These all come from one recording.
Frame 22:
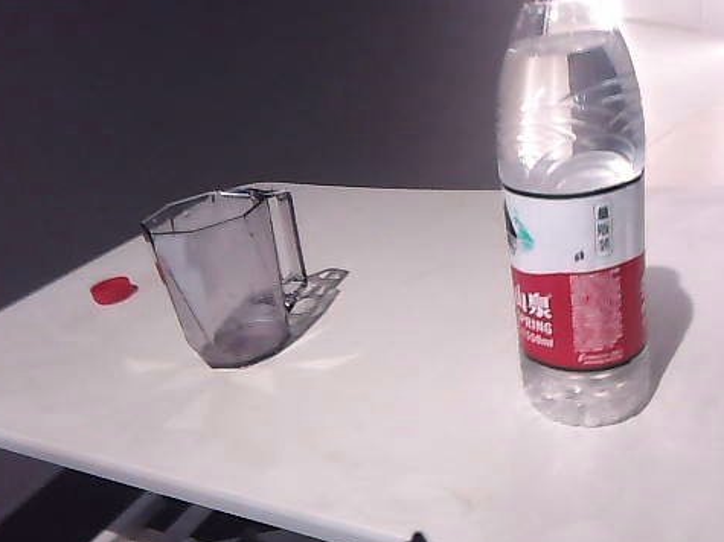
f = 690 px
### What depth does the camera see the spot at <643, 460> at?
~31.6cm

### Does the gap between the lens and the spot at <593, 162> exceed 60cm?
No

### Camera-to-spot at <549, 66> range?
~28.1cm

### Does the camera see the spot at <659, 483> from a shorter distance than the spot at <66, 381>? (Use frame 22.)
Yes

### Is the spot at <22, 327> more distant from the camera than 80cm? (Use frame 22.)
No

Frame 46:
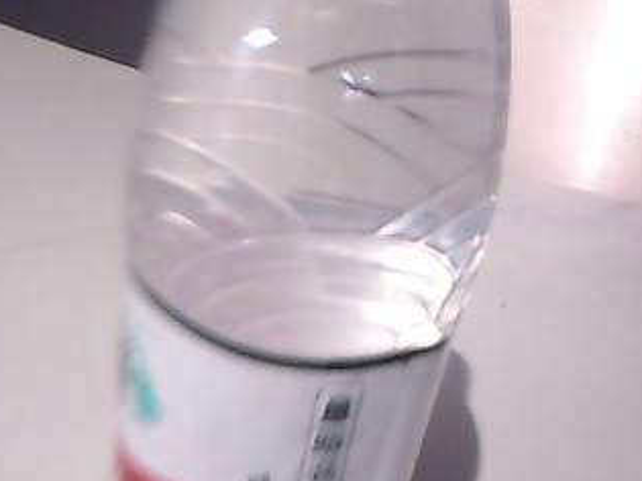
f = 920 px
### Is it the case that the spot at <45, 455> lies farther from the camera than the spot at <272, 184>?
Yes

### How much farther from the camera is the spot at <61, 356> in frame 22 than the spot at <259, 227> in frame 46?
39.8cm

